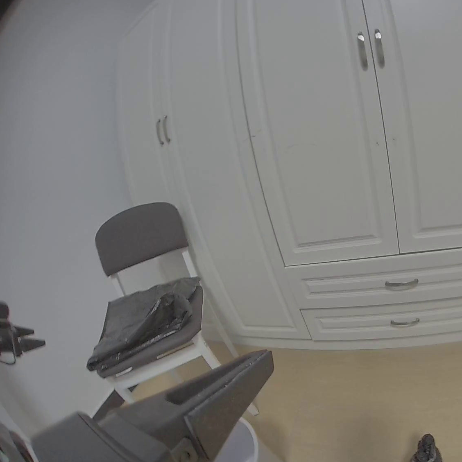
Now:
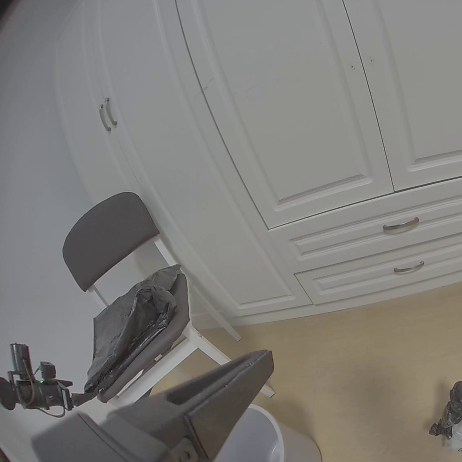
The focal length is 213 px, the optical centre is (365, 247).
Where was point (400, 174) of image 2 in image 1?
[406, 239]
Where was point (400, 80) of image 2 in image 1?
[416, 159]
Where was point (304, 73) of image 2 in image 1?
[336, 142]
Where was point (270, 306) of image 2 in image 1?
[272, 333]
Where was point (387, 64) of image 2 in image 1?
[406, 143]
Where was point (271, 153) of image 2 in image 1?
[299, 204]
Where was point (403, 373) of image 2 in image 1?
[382, 419]
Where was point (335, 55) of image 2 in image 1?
[363, 130]
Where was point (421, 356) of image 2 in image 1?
[402, 407]
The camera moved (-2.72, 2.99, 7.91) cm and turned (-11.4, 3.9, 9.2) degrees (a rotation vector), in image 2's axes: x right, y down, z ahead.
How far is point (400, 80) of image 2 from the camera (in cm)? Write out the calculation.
Match in image 1: (416, 159)
Lens distortion: too large to triangulate
Estimated depth ≈ 42.0 cm
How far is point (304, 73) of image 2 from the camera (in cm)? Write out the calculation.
Match in image 1: (336, 142)
Lens distortion: too large to triangulate
Estimated depth ≈ 39.8 cm
